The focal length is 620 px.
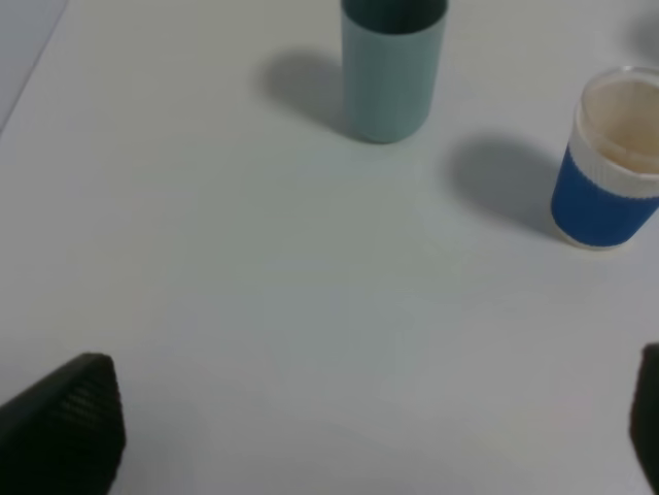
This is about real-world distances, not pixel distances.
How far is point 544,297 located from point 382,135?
0.154 meters

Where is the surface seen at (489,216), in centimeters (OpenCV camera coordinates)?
(10.1, -2.3, 40.8)

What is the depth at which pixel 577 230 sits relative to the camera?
0.383 meters

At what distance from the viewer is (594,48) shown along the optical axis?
48.2 centimetres

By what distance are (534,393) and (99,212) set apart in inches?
11.53

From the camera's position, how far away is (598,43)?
48.6 centimetres

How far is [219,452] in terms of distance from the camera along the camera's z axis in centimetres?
33.0

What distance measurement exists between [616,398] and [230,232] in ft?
0.811

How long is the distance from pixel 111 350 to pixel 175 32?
0.275 m

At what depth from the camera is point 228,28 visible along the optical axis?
0.512 metres

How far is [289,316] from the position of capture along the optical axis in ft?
1.223

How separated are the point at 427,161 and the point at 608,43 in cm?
18.2

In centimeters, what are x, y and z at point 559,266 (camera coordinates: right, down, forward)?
(13.8, 1.0, 38.7)

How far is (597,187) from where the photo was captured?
1.126 feet

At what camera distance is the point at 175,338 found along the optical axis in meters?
0.366

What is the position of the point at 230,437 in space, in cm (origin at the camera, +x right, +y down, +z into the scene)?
(-5.6, 9.9, 33.4)

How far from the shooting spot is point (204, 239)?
15.87 inches

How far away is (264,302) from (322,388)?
6.5 centimetres
